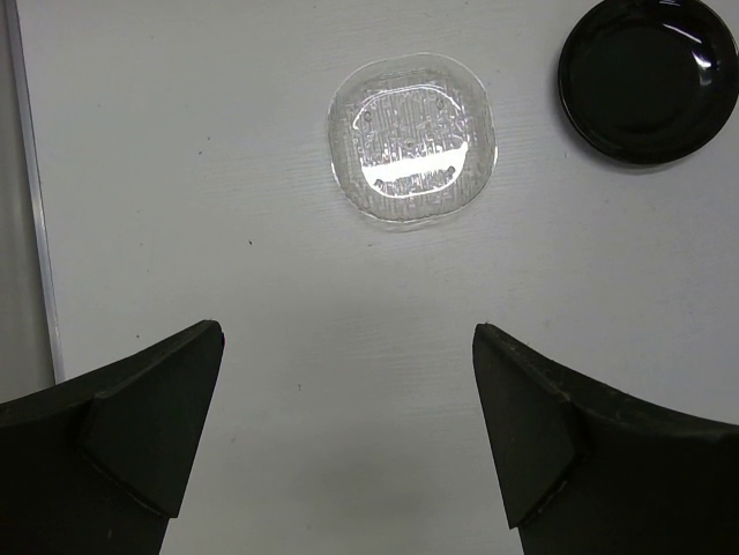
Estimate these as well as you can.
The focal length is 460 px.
(1) Where along the depth axis is the spot at <620, 451>, counting from the camera?
Options: 92 mm | 63 mm
Solution: 63 mm
(2) Say the depth of the spot at <629, 38>.
Options: 181 mm | 390 mm
Solution: 390 mm
(3) Tell me how far it is between the spot at <343, 133> and the spot at <499, 283>.
Options: 379 mm | 100 mm | 194 mm | 51 mm
Solution: 194 mm
(4) Need the closer of the spot at <499, 283> and the spot at <178, 372> to the camera.
Options: the spot at <178, 372> | the spot at <499, 283>
Solution: the spot at <178, 372>
